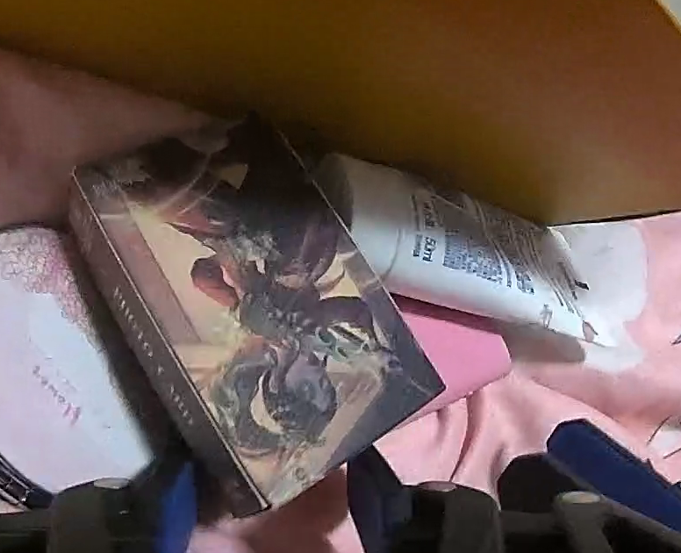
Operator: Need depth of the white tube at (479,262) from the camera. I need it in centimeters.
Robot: 20.1 cm.
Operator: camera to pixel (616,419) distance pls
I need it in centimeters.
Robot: 24.5 cm.
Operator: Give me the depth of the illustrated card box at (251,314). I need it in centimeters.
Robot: 14.1 cm.
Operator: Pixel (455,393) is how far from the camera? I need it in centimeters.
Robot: 19.7 cm.
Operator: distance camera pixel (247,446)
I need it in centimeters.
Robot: 12.7 cm.
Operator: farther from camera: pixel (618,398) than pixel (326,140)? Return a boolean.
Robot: True
